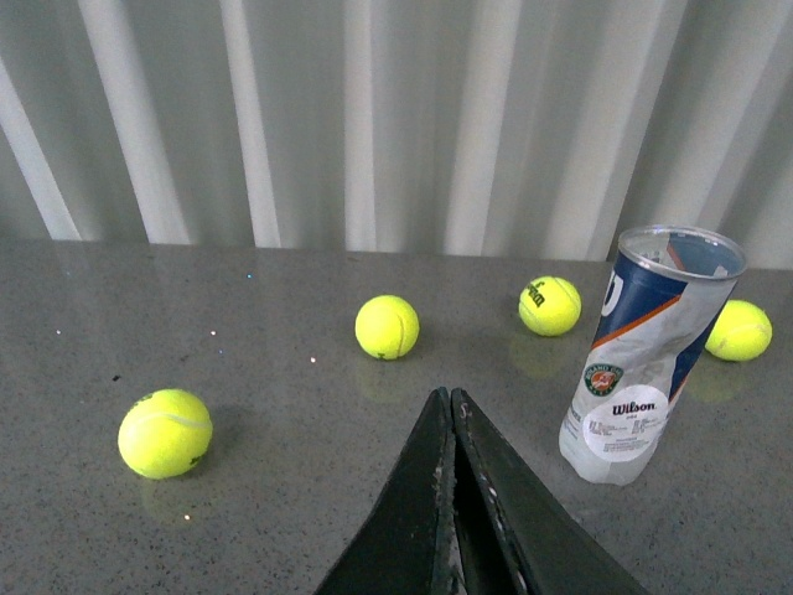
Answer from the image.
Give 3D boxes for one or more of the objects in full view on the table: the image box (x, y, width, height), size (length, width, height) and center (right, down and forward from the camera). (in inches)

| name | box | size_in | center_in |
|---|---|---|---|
| yellow tennis ball | [118, 389, 95, 89] | [2.3, 1.8, 2.5] | [-6.8, 4.5, 14.8] |

